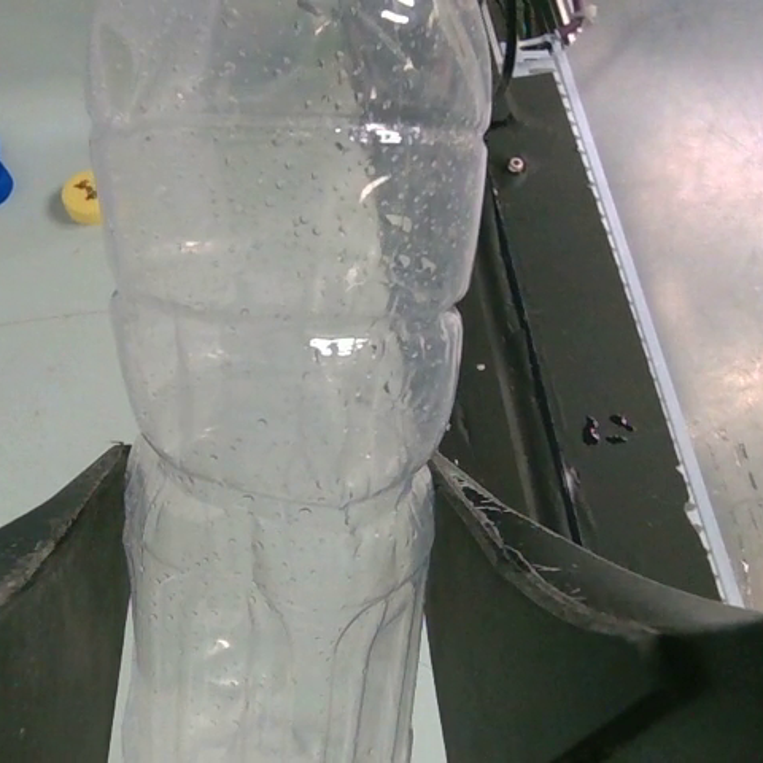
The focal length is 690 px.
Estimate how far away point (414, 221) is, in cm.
9.2
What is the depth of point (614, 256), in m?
0.38
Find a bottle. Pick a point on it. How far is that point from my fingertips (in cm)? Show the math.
Where the fingertips would meet: pixel (281, 464), depth ≈ 14.9 cm
Bottle: pixel (290, 112), depth ≈ 8.7 cm
Forward = object depth - fingertip depth = 8.7 - 14.9 = -6.2 cm
Right of the fingertips ≈ 0.2 cm
Down from the fingertips ≈ -5.2 cm
Distance = √(forward² + right² + down²) = √((-6.2)² + 0.2² + (-5.2)²) = 8.1 cm
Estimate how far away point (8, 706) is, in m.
0.08
